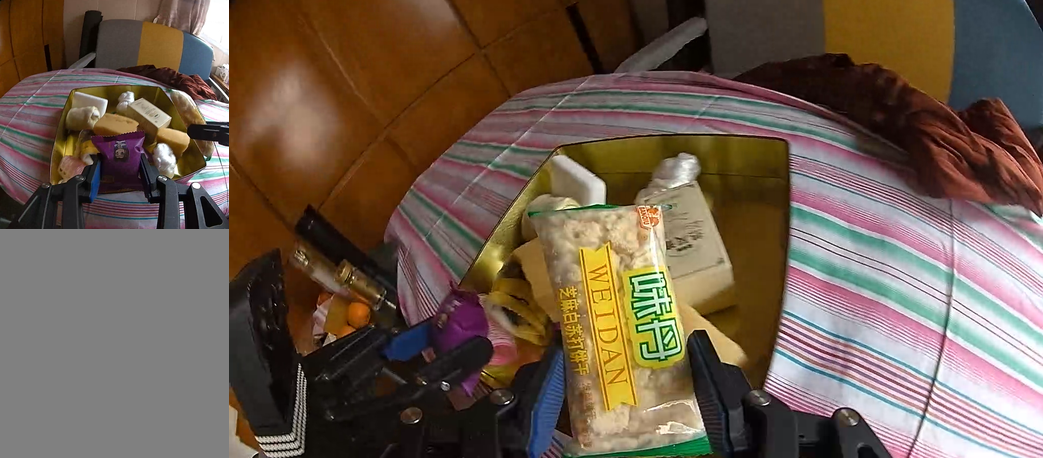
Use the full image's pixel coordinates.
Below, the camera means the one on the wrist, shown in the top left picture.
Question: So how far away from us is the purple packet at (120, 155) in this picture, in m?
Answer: I'd say 0.101 m.

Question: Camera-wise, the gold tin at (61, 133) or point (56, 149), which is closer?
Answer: Point (56, 149) is closest.

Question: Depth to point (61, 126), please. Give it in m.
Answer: Estimated at 0.228 m.

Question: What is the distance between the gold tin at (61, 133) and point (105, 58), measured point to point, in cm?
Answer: I get 91.4 cm.

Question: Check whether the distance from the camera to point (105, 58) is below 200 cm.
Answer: yes

